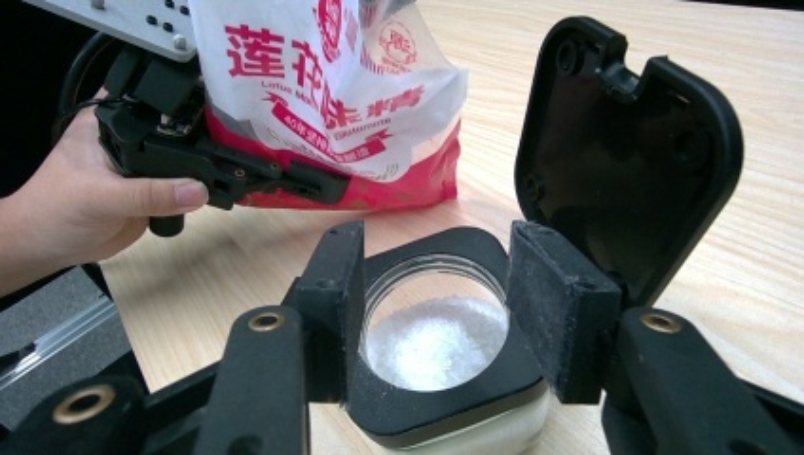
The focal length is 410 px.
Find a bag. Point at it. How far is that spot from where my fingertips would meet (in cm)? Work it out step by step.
Where the fingertips would meet: pixel (433, 251), depth ≈ 11.2 cm
Bag: pixel (336, 88), depth ≈ 17.8 cm
Forward = object depth − fingertip depth = 17.8 − 11.2 = 6.6 cm
Right of the fingertips ≈ -3.7 cm
Down from the fingertips ≈ -6.7 cm
Straight-line distance = √(forward² + right² + down²) = √(6.6² + (-3.7)² + (-6.7)²) = 10.1 cm
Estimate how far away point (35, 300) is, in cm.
129.0
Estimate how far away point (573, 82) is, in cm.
12.1
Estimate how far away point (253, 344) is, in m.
0.063
